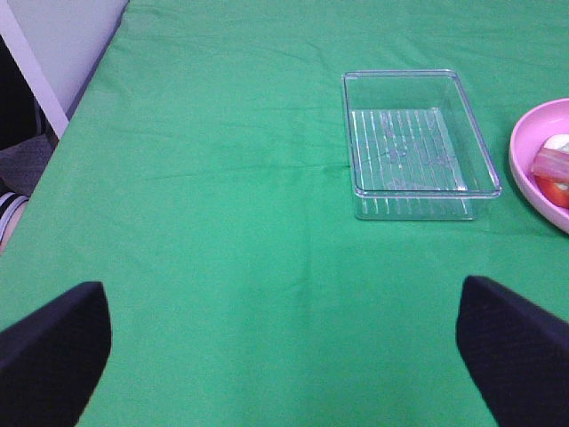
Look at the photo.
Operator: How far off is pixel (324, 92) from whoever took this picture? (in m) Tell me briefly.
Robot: The estimated depth of pixel (324, 92) from the camera is 0.573 meters.
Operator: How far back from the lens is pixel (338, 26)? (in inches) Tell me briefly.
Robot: Measured from the camera, pixel (338, 26) is 26.7 inches away.
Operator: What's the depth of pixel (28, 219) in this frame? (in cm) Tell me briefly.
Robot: Pixel (28, 219) appears at a camera distance of 44.7 centimeters.
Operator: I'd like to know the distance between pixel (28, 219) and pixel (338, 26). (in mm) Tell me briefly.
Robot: The real-world distance between pixel (28, 219) and pixel (338, 26) is approximately 501 millimeters.
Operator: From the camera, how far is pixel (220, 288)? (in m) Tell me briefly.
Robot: Seen from the camera, pixel (220, 288) lies at a depth of 0.395 meters.
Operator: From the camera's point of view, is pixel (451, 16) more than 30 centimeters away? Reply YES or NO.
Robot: YES
